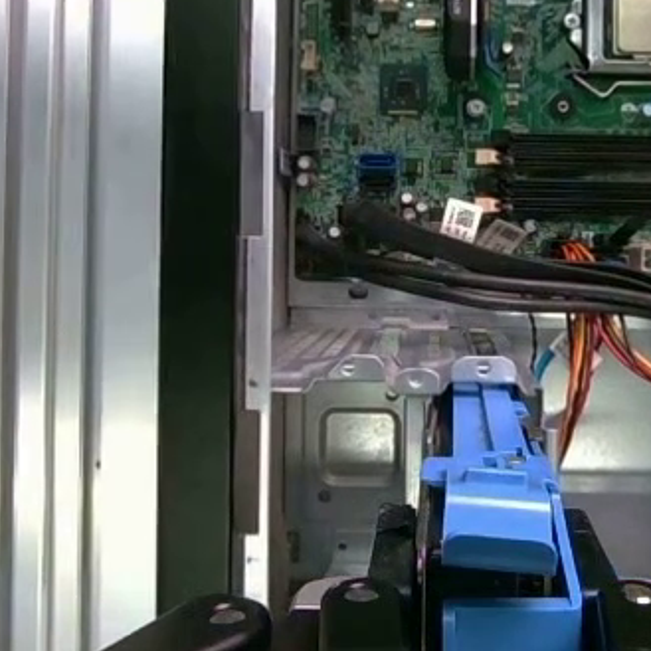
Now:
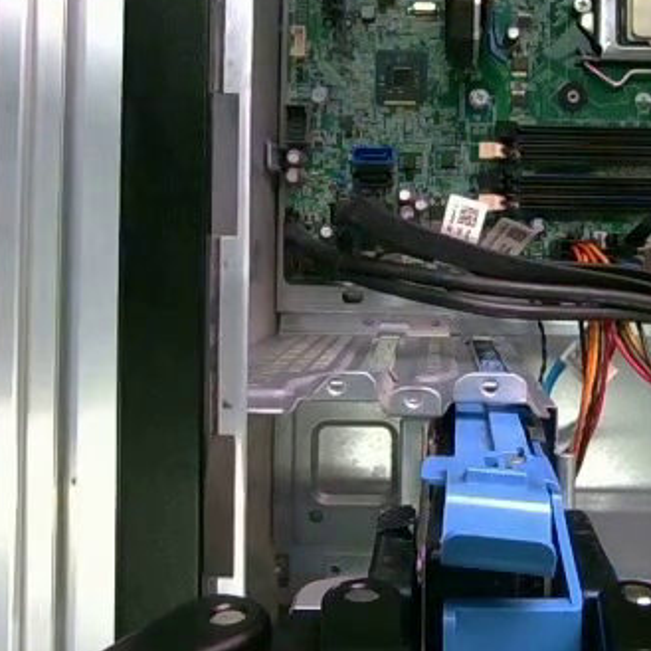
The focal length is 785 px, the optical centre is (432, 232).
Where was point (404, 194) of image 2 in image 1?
[406, 197]
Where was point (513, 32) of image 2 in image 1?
[507, 47]
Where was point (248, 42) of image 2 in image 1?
[271, 64]
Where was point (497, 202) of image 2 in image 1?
[492, 205]
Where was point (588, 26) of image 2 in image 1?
[577, 41]
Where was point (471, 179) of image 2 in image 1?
[468, 183]
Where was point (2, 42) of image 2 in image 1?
[32, 55]
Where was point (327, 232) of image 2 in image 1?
[335, 232]
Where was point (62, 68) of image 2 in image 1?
[87, 78]
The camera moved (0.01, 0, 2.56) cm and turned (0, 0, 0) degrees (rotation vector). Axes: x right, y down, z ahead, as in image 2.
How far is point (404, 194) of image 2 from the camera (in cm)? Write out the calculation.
Match in image 1: (406, 197)
Lens distortion: small
Corrected for the turn = (406, 197) rotated by (0, 0, 0) degrees = (406, 197)
Shift in y = 197 - 194 = 3 px, too small to triangulate
Depth ~ 31.5 cm
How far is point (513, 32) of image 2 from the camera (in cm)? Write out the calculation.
Match in image 1: (507, 47)
Lens distortion: small
Corrected for the turn = (507, 47) rotated by (0, 0, 0) degrees = (507, 47)
Shift in y = 47 - 32 = 15 px
Pixels from centre = 47 - 232 = -185 px
Depth = (focal length * move down - pixels from centre * move ahead) / shift = (785 * 0 - (-185) * 2.56) / 15 = (0 - (-473.6)) / 15 = 473.6 / 15 = 31.6 cm
